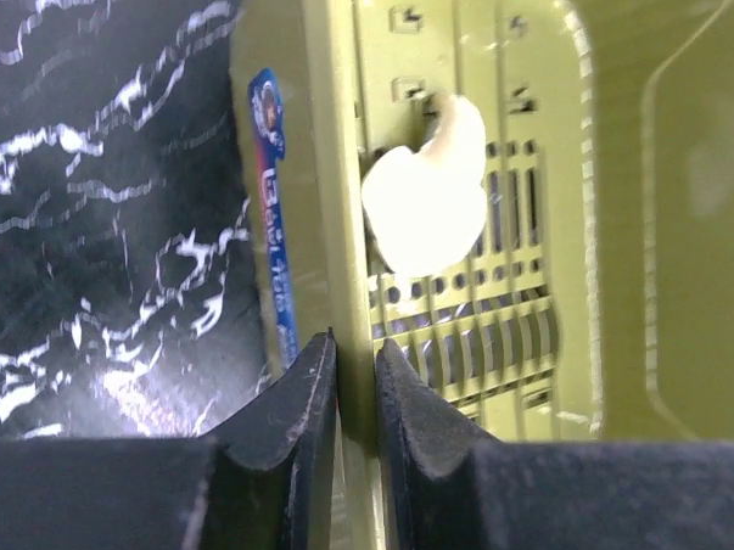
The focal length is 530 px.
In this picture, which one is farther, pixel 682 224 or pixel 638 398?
pixel 638 398

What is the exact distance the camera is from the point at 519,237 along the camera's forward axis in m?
0.33

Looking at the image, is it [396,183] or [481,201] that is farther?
[481,201]

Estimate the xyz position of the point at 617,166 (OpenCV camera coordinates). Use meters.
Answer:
(0.161, -0.070, 0.337)

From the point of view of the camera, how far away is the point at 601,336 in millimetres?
365

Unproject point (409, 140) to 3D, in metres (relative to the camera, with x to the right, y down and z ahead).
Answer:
(0.024, -0.075, 0.296)

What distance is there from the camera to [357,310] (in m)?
0.14

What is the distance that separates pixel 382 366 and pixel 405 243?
6.45 inches

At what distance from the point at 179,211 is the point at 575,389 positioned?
28.2 centimetres

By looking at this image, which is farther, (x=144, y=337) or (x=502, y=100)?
(x=502, y=100)

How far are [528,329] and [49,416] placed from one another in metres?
0.29

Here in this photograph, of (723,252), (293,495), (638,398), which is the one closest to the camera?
(293,495)

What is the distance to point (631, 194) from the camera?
334mm

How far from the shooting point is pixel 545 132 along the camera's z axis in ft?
1.10

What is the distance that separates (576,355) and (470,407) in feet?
0.29

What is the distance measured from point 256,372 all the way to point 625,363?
244mm

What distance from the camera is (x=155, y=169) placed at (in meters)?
0.28

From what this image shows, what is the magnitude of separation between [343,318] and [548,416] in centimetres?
26.3

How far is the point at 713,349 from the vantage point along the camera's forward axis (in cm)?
30.4

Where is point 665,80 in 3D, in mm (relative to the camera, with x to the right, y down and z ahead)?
(173, -113, 306)

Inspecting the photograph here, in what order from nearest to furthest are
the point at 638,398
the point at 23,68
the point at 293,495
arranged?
the point at 293,495 → the point at 23,68 → the point at 638,398

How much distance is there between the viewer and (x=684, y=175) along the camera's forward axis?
0.30 m

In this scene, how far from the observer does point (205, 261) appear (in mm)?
298
